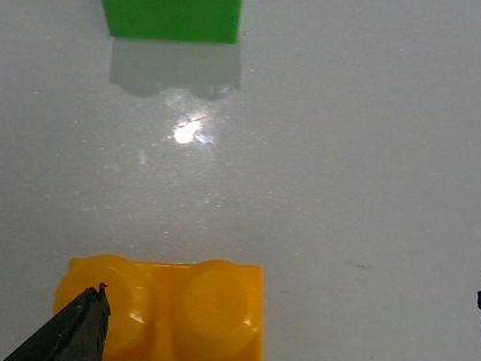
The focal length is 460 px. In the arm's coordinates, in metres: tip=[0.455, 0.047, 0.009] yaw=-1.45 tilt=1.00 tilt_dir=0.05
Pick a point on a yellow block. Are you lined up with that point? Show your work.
Yellow block: at (165, 310)
Going straight down, the gripper lands at: (256, 310)
Gap right in the picture ~ -0.025 m
Gap up in the picture ~ 0.001 m
Picture right, in the arm's axes = (cos(yaw), sin(yaw)) = (cos(-1.45), sin(-1.45)) = (0.121, -0.993)
Picture up, in the arm's axes = (-sin(yaw), cos(yaw)) = (0.993, 0.121)
Move = gap right * picture right + gap up * picture up = -0.025 * (0.121, -0.993) + 0.001 * (0.993, 0.121) = (-0.002, 0.025) m
New position = tip + move = (0.455, 0.047) + (-0.002, 0.025) = (0.453, 0.072) m
Distance to move = sqrt((-0.002)**2 + 0.025**2) = 0.025 m
Lined up (within 0.02 m)? 0.025 >= 0.02, so no
